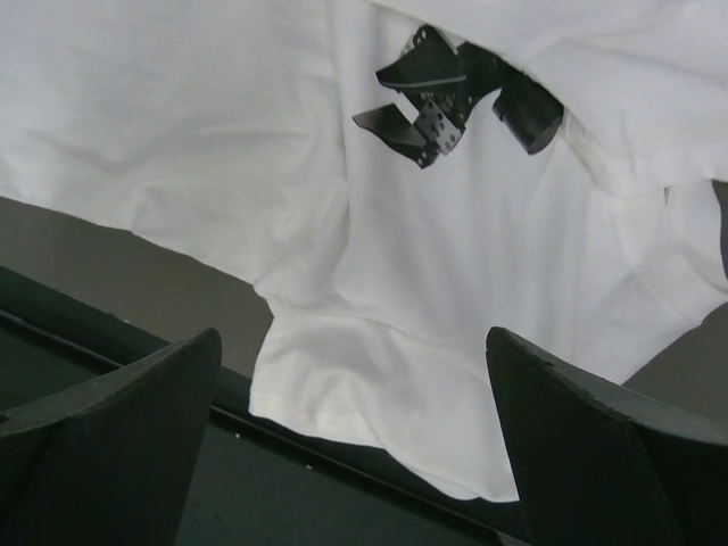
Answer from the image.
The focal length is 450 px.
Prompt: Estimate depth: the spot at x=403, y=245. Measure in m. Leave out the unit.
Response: 0.262

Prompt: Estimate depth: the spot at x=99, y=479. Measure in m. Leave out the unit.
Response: 0.080

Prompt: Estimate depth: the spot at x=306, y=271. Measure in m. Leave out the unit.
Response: 0.262

